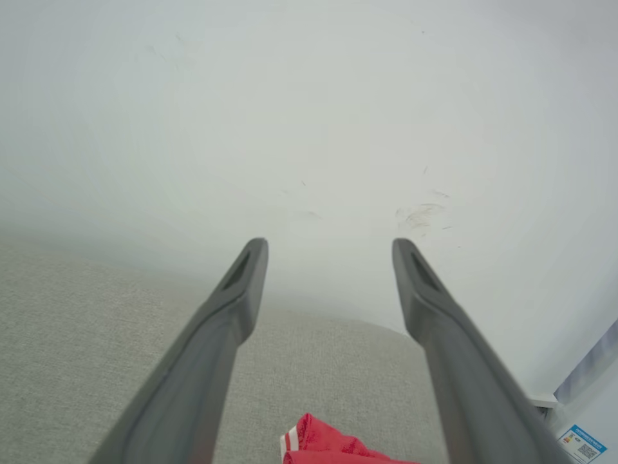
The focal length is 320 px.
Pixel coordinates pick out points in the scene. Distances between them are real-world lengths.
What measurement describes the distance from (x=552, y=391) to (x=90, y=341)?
0.963 m

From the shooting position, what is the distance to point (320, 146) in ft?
1.658

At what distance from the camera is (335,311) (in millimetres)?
646

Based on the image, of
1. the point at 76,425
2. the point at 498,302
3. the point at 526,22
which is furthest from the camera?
the point at 498,302

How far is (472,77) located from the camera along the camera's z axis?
448 millimetres

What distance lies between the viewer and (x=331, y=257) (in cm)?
59.1

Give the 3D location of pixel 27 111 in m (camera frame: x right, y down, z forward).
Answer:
(-0.448, -0.191, 0.501)

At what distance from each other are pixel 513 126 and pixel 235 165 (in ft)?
1.484

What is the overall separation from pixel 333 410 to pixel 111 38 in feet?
1.870

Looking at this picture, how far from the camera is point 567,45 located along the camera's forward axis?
42.3 cm

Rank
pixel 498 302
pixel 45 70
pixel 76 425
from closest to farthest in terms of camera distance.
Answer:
pixel 76 425, pixel 45 70, pixel 498 302

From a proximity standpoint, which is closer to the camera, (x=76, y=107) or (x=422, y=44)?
(x=422, y=44)

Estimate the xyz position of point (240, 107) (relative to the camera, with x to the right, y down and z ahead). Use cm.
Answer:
(-10.5, -19.1, 48.6)

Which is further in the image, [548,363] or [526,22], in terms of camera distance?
[548,363]

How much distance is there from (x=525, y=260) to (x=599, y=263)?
0.156 metres

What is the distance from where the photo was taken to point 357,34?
1.424 feet

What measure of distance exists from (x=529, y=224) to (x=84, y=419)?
66.7cm

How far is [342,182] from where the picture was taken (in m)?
0.529

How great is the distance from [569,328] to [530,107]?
1.640ft

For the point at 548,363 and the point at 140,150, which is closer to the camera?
the point at 140,150

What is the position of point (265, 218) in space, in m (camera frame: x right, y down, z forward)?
(-0.077, -0.025, 0.563)

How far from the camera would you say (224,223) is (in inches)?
22.50

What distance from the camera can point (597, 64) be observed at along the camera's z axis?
43.0 centimetres
